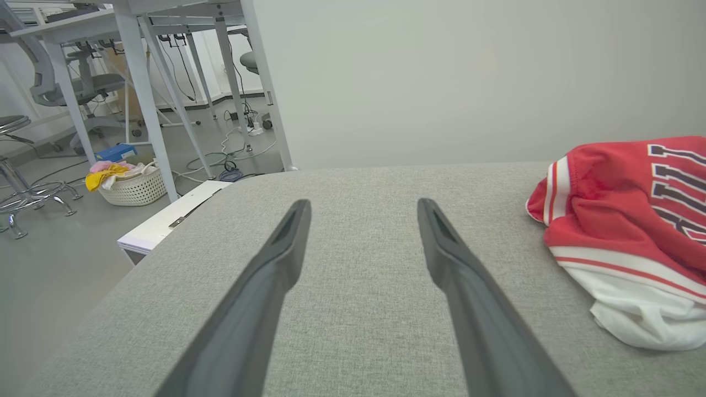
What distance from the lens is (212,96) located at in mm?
2886

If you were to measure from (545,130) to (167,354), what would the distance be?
766mm

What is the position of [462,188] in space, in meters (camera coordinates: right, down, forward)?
(0.151, -0.002, 0.366)

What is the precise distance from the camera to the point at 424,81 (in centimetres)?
59.8

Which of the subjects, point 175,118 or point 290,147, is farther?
point 175,118

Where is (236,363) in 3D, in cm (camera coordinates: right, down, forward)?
(-2.3, 3.5, 5.4)

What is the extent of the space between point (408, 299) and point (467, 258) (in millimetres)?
173

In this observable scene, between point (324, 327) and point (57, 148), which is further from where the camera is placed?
point (57, 148)

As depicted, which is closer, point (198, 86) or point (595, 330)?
point (595, 330)

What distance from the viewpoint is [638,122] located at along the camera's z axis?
1.841ft

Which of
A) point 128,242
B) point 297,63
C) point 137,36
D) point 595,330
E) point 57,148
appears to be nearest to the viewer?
point 595,330

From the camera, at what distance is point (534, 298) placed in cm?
21.5

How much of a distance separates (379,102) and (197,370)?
0.646 meters

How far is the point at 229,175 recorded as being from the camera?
136.6 centimetres

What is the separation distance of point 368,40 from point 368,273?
51.0cm

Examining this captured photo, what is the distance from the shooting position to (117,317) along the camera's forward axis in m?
0.260

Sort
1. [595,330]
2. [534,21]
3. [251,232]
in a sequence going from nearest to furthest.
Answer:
[595,330], [251,232], [534,21]

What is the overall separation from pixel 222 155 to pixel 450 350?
1725 millimetres

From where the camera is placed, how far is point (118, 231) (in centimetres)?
107.8

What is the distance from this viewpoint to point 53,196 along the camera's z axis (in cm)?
119.3

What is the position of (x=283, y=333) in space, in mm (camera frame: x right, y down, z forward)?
(-56, 119, 220)

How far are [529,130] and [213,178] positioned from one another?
1342 mm

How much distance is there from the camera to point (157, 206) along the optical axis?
1194 millimetres
